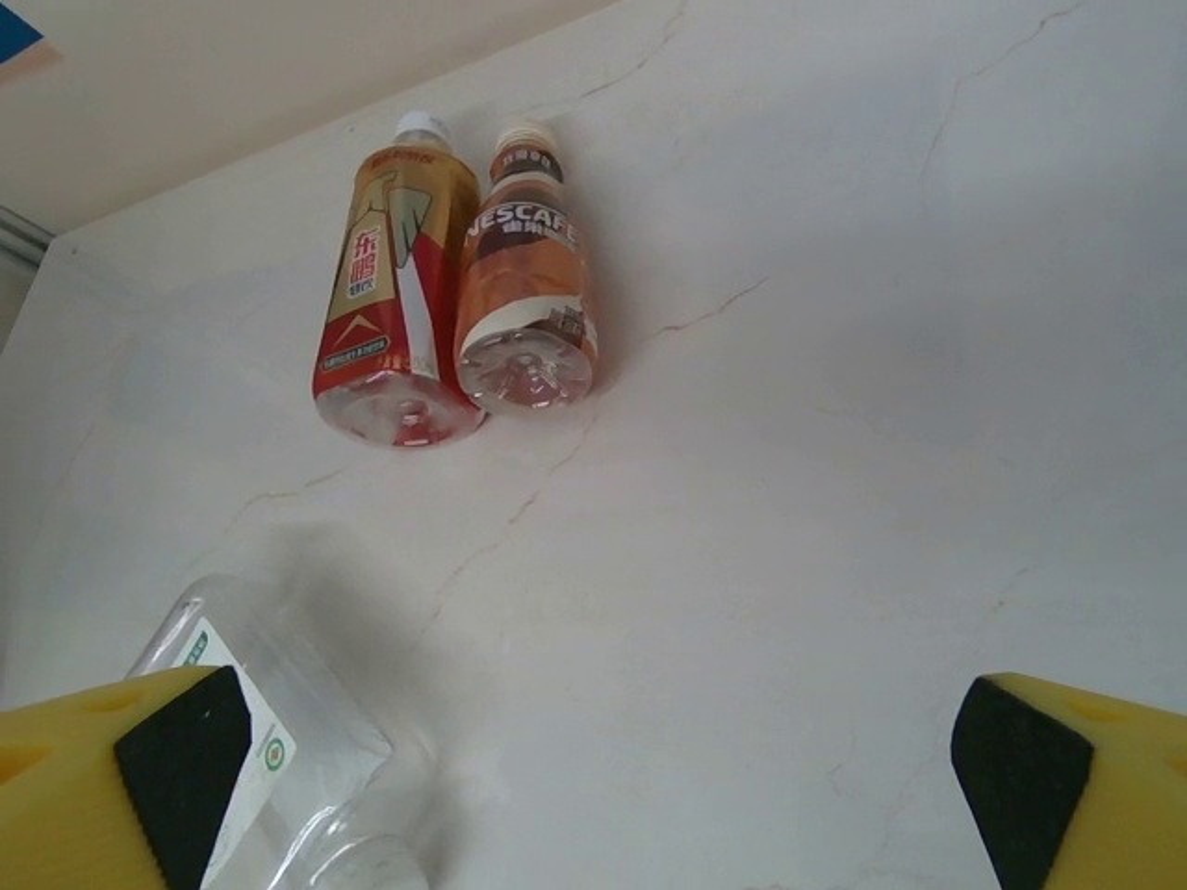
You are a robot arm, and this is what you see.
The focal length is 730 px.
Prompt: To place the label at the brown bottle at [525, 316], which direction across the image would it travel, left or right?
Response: right

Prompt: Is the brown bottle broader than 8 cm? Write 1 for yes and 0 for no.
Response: 0

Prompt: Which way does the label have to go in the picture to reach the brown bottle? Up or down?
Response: up

